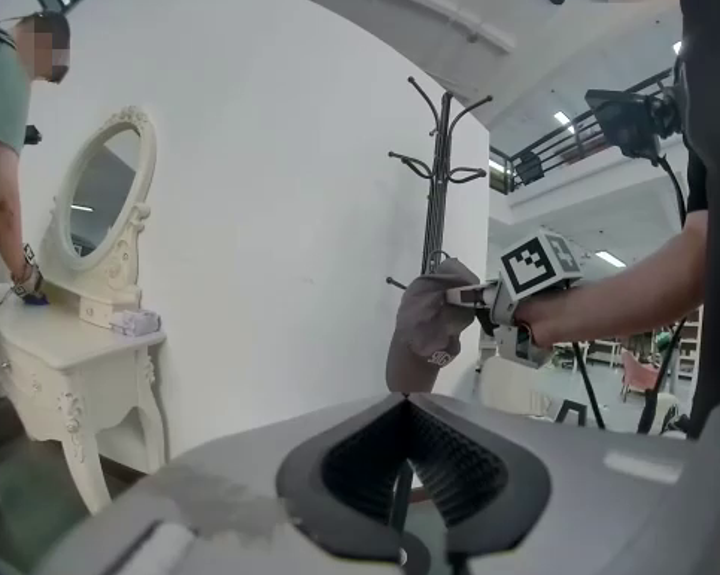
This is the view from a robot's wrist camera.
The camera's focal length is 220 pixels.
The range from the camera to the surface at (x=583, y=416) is 58.8 cm.
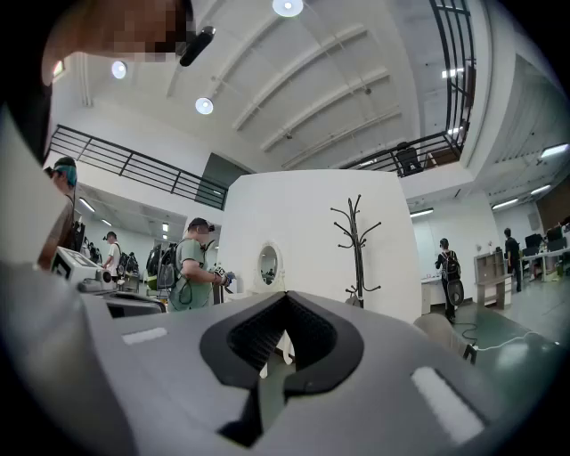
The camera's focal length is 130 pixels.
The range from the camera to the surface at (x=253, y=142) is 539.3 cm.
